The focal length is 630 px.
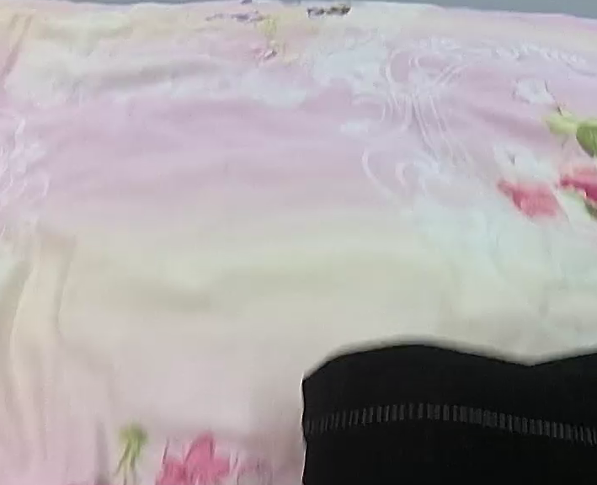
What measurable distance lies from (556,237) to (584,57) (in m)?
0.314

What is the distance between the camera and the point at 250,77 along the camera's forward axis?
19.86 inches

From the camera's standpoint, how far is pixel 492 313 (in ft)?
0.994

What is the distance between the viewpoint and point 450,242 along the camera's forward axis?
1.123 ft

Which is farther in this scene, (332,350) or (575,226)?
(575,226)

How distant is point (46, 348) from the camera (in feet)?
0.963

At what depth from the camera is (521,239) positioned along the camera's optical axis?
1.126 feet

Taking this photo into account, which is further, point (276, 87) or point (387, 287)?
point (276, 87)

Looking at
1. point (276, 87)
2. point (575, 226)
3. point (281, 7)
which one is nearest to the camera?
point (575, 226)

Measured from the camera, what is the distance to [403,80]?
494 mm

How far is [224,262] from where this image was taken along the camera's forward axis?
33.5cm

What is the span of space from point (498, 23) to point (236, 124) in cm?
35.6

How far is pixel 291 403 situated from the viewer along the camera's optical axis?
0.269m

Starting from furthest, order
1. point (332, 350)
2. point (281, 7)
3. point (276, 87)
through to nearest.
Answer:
point (281, 7)
point (276, 87)
point (332, 350)

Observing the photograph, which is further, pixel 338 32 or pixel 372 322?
pixel 338 32

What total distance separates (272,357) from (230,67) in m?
0.310

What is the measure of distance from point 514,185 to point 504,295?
10.3 centimetres

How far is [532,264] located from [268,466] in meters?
0.180

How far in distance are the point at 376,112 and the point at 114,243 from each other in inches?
8.38

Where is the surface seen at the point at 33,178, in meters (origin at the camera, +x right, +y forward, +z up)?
(-0.190, 0.424, 0.052)

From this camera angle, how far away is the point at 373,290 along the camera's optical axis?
1.040ft

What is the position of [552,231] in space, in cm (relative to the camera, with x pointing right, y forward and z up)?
(14.7, 34.9, 1.0)

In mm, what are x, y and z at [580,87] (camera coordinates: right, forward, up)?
(234, 496, 143)
